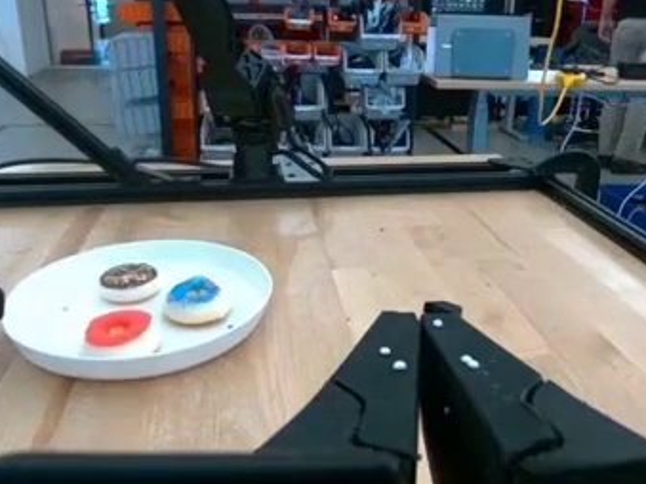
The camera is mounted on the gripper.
Prompt: Lateral offset, tool tip to the speckled chocolate-brown donut @ (130, 275)?
a. 189 millimeters right
b. 189 millimeters left
Response: b.

Prompt: How much approach distance remains between the fingertips and the speckled chocolate-brown donut @ (130, 275)?
a. 344 millimeters
b. 487 millimeters
Response: a.

